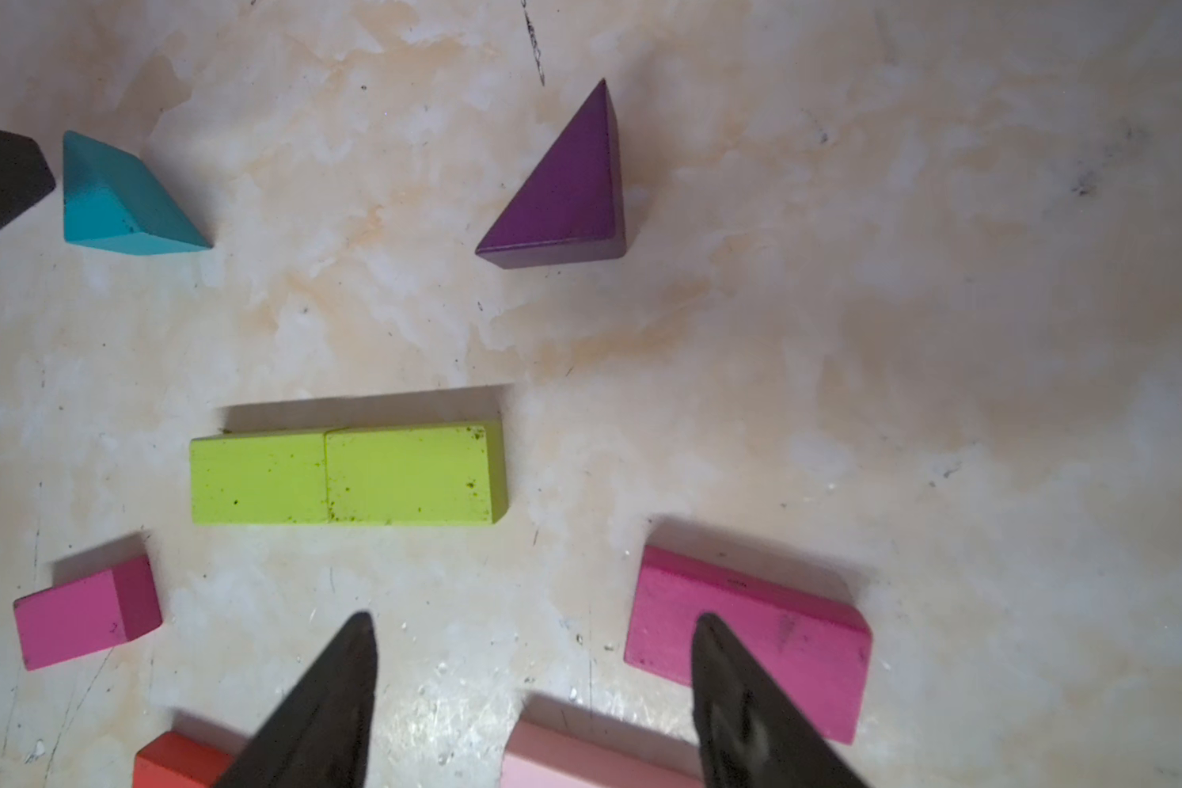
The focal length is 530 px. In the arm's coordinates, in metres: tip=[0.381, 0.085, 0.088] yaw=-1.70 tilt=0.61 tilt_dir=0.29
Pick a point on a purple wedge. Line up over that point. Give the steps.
Purple wedge: pixel (565, 194)
Where the gripper would land: (593, 539)
Gap right in the image ≈ -0.002 m
Gap up in the image ≈ 0.095 m
Image right, in the arm's axes = (cos(yaw), sin(yaw)) = (cos(-1.70), sin(-1.70)) = (-0.129, -0.992)
Image up, in the arm's axes = (-sin(yaw), cos(yaw)) = (0.992, -0.129)
Move = gap right × image right + gap up × image up = -0.002 × (-0.129, -0.992) + 0.095 × (0.992, -0.129) = (0.094, -0.010) m
Target = tip + move = (0.381, 0.085) + (0.094, -0.010) = (0.475, 0.075) m
Length of the move = √(0.094² + (-0.010)²) = 0.095 m
Lined up to begin with (within 0.02 m)? 0.095 ≥ 0.02, so no
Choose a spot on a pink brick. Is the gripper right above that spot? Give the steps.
Pink brick: pixel (589, 784)
Where the gripper would land: (593, 539)
Gap right in the image ≈ 0.000 m
Gap up in the image ≈ -0.063 m
Image right, in the arm's axes = (cos(yaw), sin(yaw)) = (cos(-1.70), sin(-1.70)) = (-0.129, -0.992)
Image up, in the arm's axes = (-sin(yaw), cos(yaw)) = (0.992, -0.129)
Move = gap right × image right + gap up × image up = 0.000 × (-0.129, -0.992) + (-0.063) × (0.992, -0.129) = (-0.062, 0.008) m
Target = tip + move = (0.381, 0.085) + (-0.062, 0.008) = (0.319, 0.093) m
Length of the move = √((-0.062)² + 0.008²) = 0.063 m
Lined up (within 0.02 m)? 0.063 ≥ 0.02, so no
